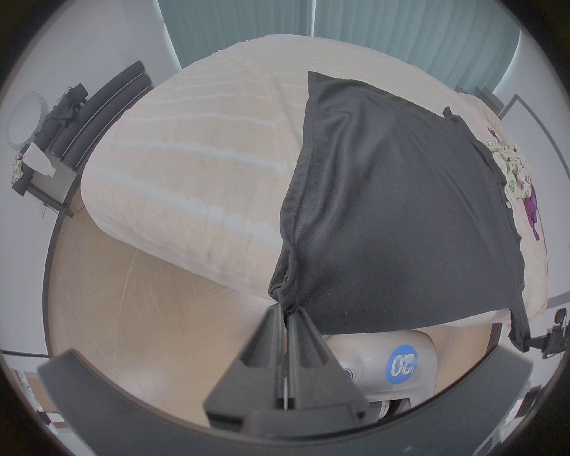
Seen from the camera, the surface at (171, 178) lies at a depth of 6.6 in.
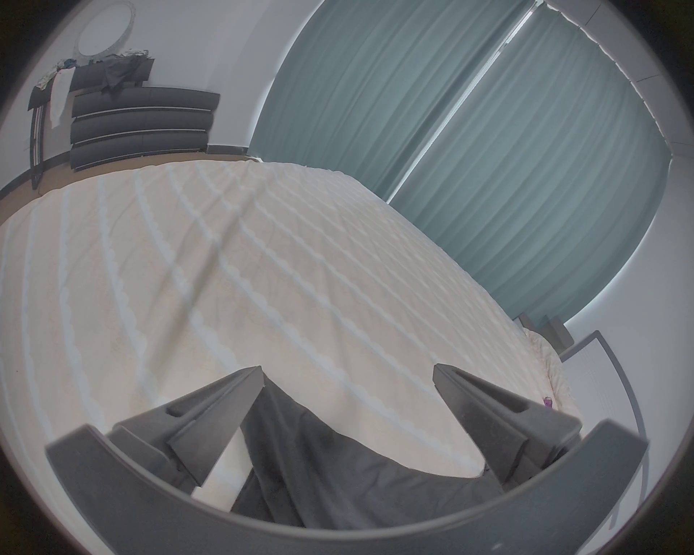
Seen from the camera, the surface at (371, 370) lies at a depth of 9.5 in.
